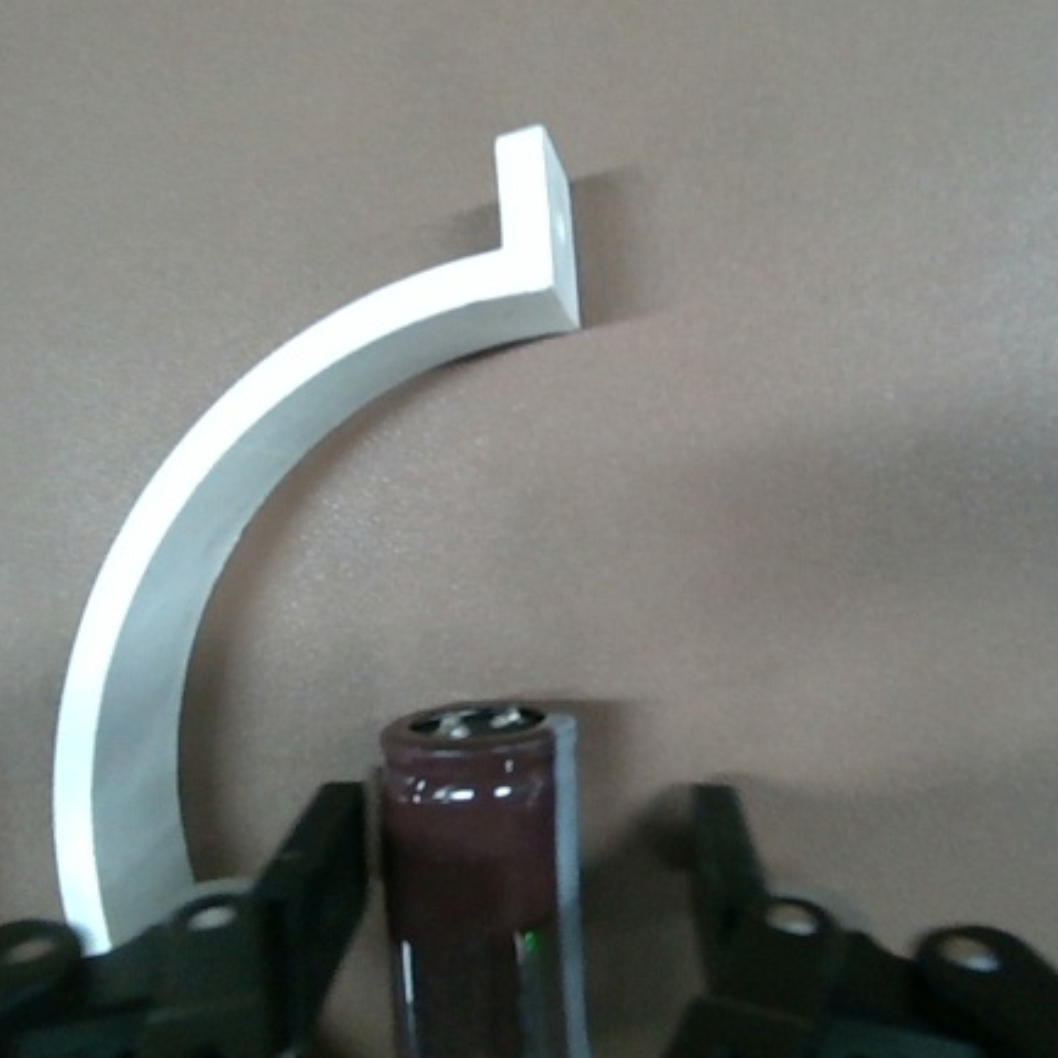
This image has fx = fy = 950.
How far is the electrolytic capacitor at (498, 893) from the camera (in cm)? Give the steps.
Real span ~ 2.6 cm
Endpoints: (387, 899), (577, 890)
Span in pixels = sqrt((577 - 387)**2 + (899 - 890)**2) = 190 px
Depth = focal length * real span / span in pixels = 950 * 2.6 / 190 = 13.0 cm
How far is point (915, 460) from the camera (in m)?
0.154
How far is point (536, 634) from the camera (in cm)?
16.0
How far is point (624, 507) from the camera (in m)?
0.159
